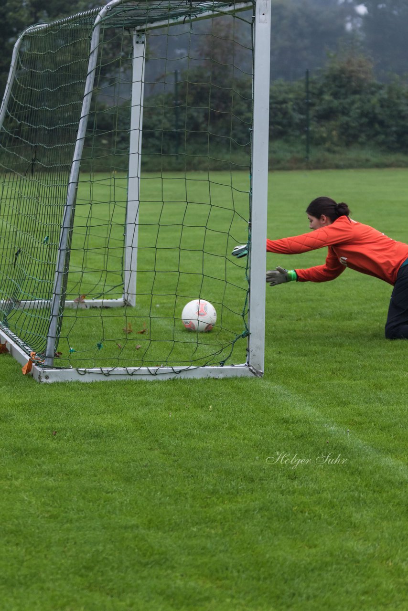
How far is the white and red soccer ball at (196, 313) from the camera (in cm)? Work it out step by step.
Edges: (181, 316), (216, 316)
Physical size ≈ 29.9 cm
Size in the image = 216 - 181 = 35 px
Focal length ≈ 1450 px
Depth = focal length × physical size / size in the image = 1450 × 29.9 / 35 = 1238.7 cm
